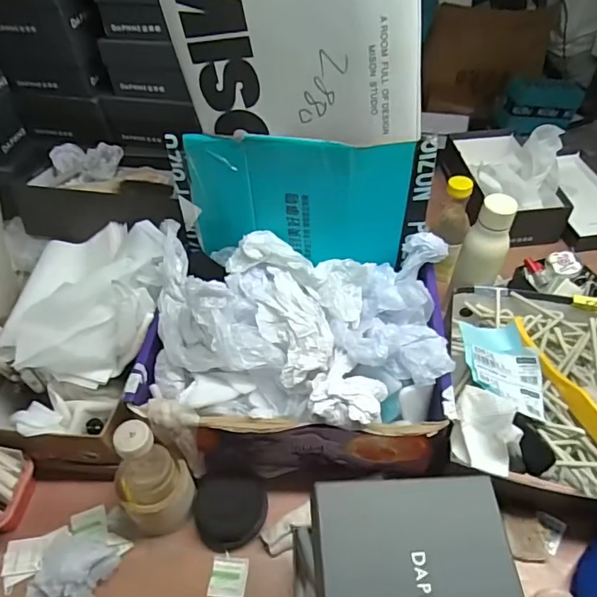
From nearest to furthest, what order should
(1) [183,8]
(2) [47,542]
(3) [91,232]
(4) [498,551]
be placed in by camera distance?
(4) [498,551]
(1) [183,8]
(2) [47,542]
(3) [91,232]

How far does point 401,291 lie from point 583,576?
0.397 metres

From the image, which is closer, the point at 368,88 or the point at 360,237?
the point at 368,88

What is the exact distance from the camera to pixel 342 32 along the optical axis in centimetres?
54.9

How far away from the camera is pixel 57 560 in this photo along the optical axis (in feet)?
2.040

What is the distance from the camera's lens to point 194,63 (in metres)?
0.602

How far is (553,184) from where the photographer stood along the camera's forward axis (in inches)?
38.38

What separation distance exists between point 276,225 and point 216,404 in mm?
282

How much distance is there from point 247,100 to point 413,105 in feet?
0.665

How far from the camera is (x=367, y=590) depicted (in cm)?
44.0

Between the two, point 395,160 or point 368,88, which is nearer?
point 368,88

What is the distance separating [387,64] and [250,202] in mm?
266

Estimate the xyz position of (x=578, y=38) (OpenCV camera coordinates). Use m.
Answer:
(1.311, -1.218, 2.361)

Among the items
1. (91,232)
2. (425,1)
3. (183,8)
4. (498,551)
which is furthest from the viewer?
(425,1)

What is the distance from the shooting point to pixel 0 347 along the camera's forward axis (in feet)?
2.178

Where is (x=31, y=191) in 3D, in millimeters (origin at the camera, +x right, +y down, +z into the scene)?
(-453, -182, 856)

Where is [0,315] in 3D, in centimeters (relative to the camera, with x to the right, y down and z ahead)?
(-43.8, 2.4, 74.1)

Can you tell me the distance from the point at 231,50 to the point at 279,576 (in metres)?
0.628

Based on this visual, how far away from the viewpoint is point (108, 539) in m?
0.646

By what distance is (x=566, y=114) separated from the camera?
2373 millimetres

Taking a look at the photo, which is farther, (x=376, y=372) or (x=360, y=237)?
(x=360, y=237)

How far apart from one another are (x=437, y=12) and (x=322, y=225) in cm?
221.1

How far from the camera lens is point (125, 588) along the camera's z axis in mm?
604
